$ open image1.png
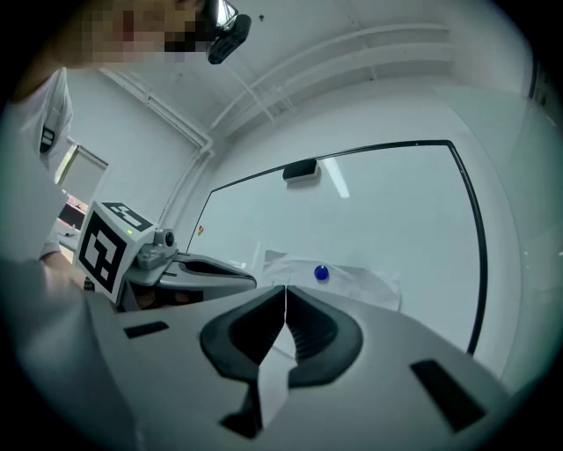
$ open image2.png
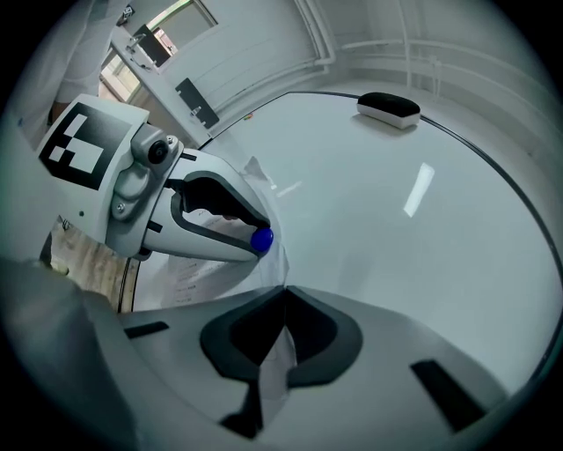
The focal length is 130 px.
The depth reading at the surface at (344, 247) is 0.11 m.
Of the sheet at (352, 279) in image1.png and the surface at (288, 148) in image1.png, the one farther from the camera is the surface at (288, 148) in image1.png.
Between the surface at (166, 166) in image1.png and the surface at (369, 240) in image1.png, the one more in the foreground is the surface at (369, 240) in image1.png.
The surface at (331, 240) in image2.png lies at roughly 0.12 m from the camera.
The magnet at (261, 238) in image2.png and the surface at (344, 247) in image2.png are 0.08 m apart.
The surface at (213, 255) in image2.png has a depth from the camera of 0.10 m.
